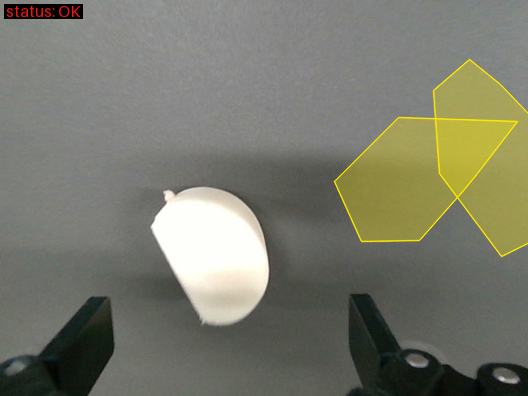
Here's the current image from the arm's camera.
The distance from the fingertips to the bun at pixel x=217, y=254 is 36 millimetres.
